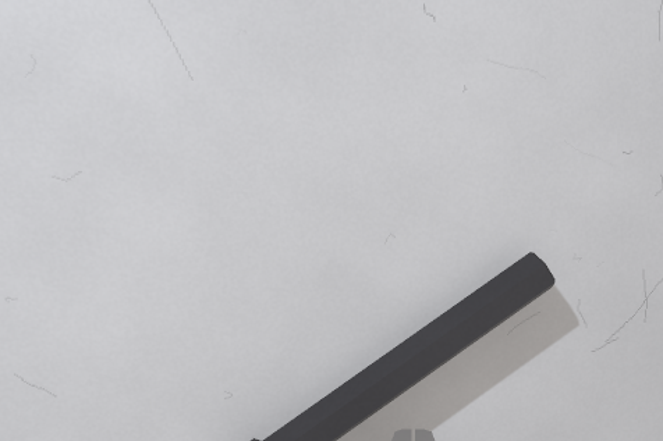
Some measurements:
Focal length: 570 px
distance from fingertips to the hex key? About 12mm.
Distance the end effector must still advance to come level with the surface at x=197, y=21? About 38mm.
How far must I translate sideways so my jaws align with the surface at x=197, y=21? My estimate is 38mm to the left.
